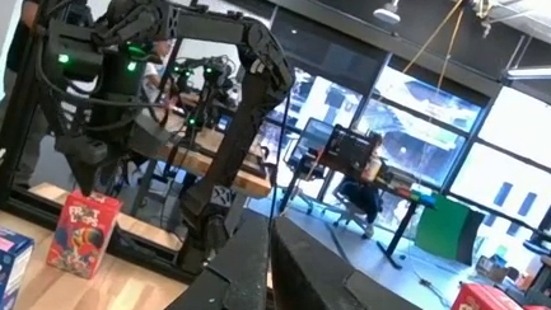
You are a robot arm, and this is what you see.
how far is it the point at (143, 75) to the point at (360, 50)
(Unit: m) Tell me briefly.
Answer: Approximately 3.86 m.
Let me know the depth of the point at (475, 150). (Unit: m) Tell me briefly.
Answer: 4.52 m, roughly.
I want to know how far the point at (106, 200) is from the camera. (Unit: m) Answer in a sentence.
Answer: The depth is 0.58 m.
Which has the lower depth value, the point at (396, 51) or the point at (205, 15)? Tell me briefly.
Answer: The point at (205, 15), it seems.
